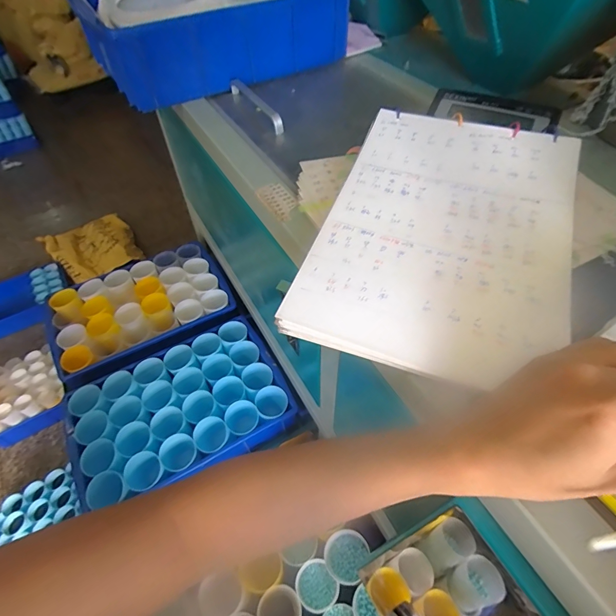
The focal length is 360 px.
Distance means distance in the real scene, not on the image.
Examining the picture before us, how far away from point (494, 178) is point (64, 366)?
875 millimetres

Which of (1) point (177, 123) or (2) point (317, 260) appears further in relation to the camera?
(1) point (177, 123)

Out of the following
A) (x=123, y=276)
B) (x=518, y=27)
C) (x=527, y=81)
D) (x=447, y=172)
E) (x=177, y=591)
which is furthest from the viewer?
(x=123, y=276)

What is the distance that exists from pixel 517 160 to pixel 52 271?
7.271ft

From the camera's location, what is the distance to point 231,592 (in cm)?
53.3

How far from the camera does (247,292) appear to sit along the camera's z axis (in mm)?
883

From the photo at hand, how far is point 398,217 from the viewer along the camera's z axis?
1.125ft

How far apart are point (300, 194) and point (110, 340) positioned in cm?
65.1

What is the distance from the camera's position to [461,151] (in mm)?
385

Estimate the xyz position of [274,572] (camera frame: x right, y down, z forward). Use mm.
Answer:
(-50, 395, 544)

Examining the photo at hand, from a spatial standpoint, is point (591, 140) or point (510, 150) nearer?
point (510, 150)

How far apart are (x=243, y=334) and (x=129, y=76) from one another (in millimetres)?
507

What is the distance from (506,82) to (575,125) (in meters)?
0.117

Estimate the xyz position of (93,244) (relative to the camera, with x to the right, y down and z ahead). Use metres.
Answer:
(-1.216, -0.363, 2.064)

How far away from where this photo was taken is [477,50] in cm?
53.2

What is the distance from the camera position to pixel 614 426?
0.545 ft

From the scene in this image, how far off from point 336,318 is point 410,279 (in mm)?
74

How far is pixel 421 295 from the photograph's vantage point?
295 millimetres

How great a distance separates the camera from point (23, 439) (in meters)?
1.459

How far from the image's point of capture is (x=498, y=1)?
1.410 feet

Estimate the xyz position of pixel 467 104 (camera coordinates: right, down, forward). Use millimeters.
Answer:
(201, -256, 458)

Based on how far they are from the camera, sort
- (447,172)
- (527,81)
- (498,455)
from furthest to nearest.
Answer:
(527,81) → (447,172) → (498,455)

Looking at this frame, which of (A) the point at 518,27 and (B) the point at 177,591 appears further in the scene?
(A) the point at 518,27
